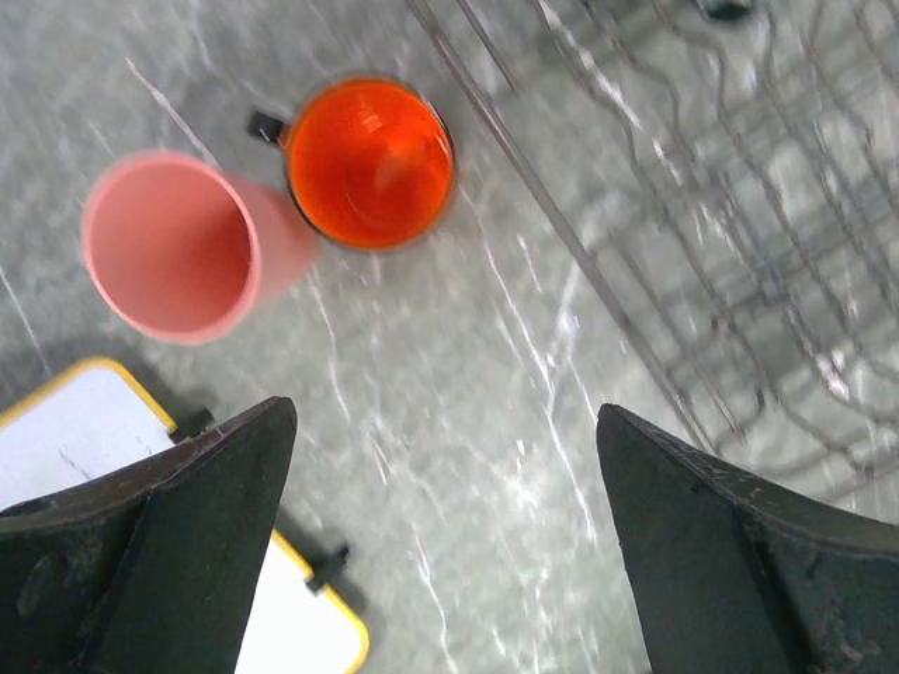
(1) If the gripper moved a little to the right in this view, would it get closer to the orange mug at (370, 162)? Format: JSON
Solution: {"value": "no"}
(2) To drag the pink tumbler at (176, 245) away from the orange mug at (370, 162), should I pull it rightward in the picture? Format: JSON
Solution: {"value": "no"}
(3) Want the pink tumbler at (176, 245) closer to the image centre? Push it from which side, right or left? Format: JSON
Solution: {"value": "left"}
